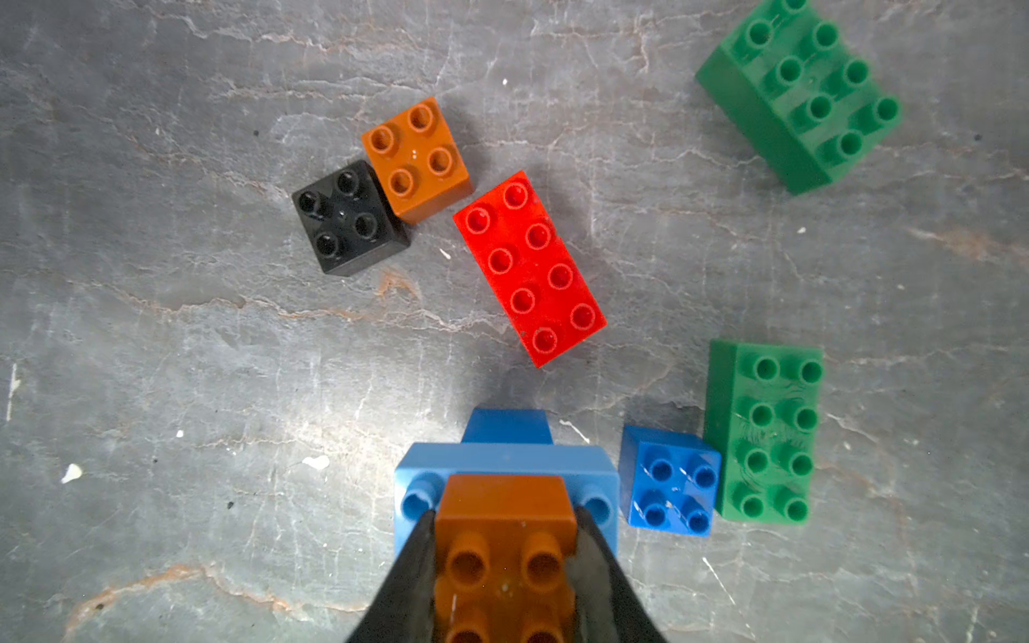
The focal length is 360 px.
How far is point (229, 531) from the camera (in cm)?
16.6
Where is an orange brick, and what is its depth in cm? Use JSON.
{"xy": [501, 556], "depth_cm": 8.0}
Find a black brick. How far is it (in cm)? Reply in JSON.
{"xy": [347, 217], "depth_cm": 13.8}
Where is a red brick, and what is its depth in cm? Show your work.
Location: (528, 267)
Endpoints: (487, 193), (573, 346)
Apparent size = sqrt((573 - 487)^2 + (346 - 193)^2) = 176 px
Actual size: about 6.3 cm
Depth = focal length * actual size / apparent size = 360 * 6.3 / 176 = 12.9 cm
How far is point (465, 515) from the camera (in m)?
0.081
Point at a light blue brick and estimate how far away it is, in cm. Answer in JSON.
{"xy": [501, 460], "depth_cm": 10.8}
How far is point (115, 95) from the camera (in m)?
0.158
